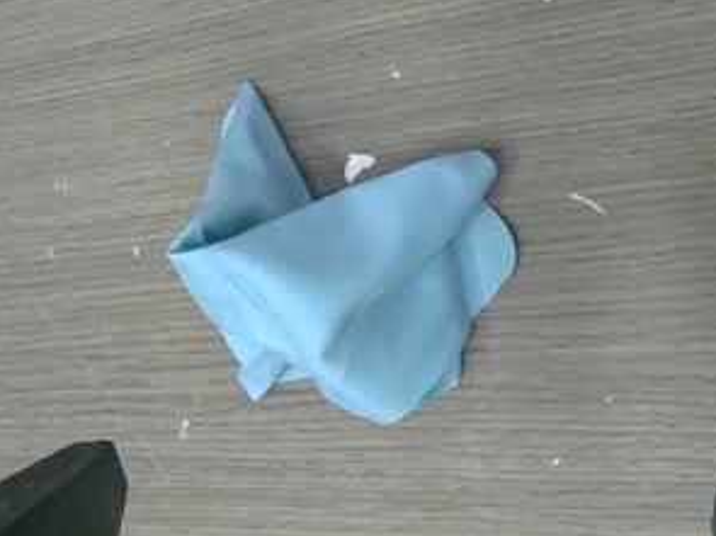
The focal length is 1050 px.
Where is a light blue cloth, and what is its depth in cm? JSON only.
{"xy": [345, 284], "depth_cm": 25.9}
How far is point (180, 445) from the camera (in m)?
0.34
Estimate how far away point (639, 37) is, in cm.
24.9
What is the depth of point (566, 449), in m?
0.28
